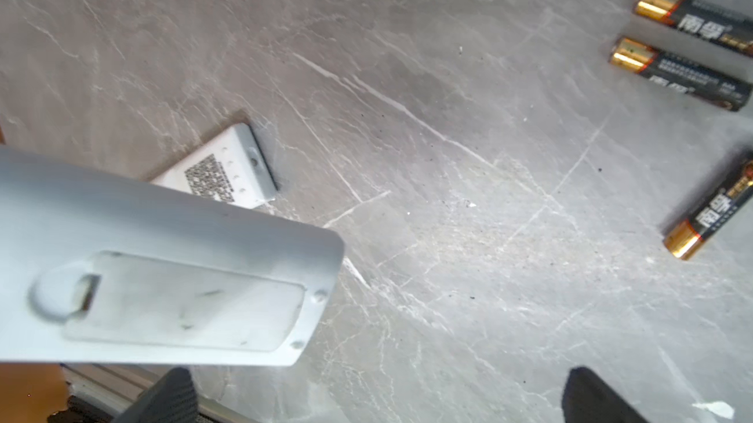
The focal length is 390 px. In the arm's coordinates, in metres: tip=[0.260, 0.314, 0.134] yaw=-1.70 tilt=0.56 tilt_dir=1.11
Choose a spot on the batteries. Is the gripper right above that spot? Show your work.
Batteries: pixel (680, 73)
Where the gripper would land: (500, 215)
Offset right in the image ≈ 0.059 m
Offset up in the image ≈ 0.065 m
Image right, in the arm's axes = (cos(yaw), sin(yaw)) = (cos(-1.70), sin(-1.70)) = (-0.129, -0.992)
Image up, in the arm's axes = (-sin(yaw), cos(yaw)) = (0.992, -0.129)
Move = offset right · image right + offset up · image up = 0.059 · (-0.129, -0.992) + 0.065 · (0.992, -0.129) = (0.057, -0.067) m
New position = tip + move = (0.260, 0.314) + (0.057, -0.067) = (0.317, 0.247) m
Length of the move = √(0.057² + (-0.067)²) = 0.088 m
Lined up (within 0.02 m)? 0.088 ≥ 0.02, so no
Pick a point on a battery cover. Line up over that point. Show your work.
Battery cover: pixel (185, 305)
Where the gripper would land: (500, 215)
Offset right in the image ≈ -0.058 m
Offset up in the image ≈ 0.009 m (measured parallel to the ground, though from here the point appears below the landing spot)
Image right, in the arm's axes = (cos(yaw), sin(yaw)) = (cos(-1.70), sin(-1.70)) = (-0.129, -0.992)
Image up, in the arm's axes = (-sin(yaw), cos(yaw)) = (0.992, -0.129)
Move = offset right · image right + offset up · image up = -0.058 · (-0.129, -0.992) + 0.009 · (0.992, -0.129) = (0.016, 0.056) m
New position = tip + move = (0.260, 0.314) + (0.016, 0.056) = (0.276, 0.370) m
Length of the move = √(0.016² + 0.056²) = 0.058 m
Lined up already (within 0.02 m)? 0.058 ≥ 0.02, so no
